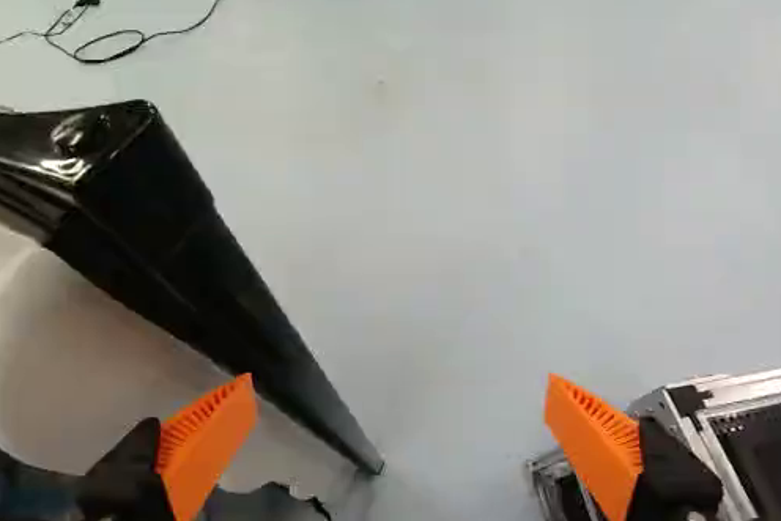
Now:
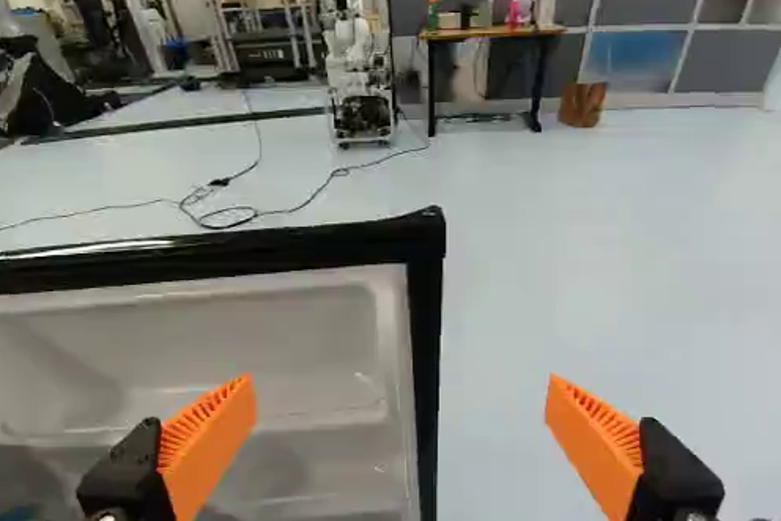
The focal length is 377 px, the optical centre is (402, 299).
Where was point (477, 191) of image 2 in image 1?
out of view
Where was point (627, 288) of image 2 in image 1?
[576, 94]
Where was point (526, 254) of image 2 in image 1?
[472, 63]
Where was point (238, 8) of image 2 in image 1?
out of view
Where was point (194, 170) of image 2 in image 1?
out of view
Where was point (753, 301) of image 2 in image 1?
[696, 99]
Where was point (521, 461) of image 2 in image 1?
[467, 268]
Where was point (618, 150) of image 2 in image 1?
out of view
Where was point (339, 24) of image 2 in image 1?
out of view
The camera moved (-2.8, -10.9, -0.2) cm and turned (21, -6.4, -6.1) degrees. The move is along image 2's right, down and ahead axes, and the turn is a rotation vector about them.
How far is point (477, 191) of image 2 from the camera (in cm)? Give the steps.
Same point in image 1: out of view, so can't triangulate
Estimated depth ≈ 227.0 cm
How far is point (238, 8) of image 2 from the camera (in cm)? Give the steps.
Same point in image 1: out of view, so can't triangulate
Estimated depth ≈ 521.3 cm
